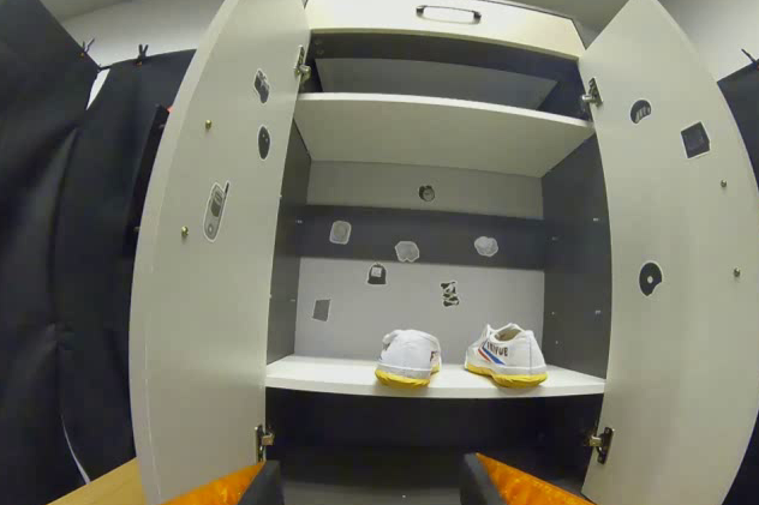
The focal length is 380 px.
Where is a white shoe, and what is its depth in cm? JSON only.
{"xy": [412, 350], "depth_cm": 43.7}
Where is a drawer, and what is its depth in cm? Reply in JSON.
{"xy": [353, 11], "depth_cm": 48.8}
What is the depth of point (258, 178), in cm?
40.1
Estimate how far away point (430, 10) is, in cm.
48.2
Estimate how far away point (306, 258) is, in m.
0.745
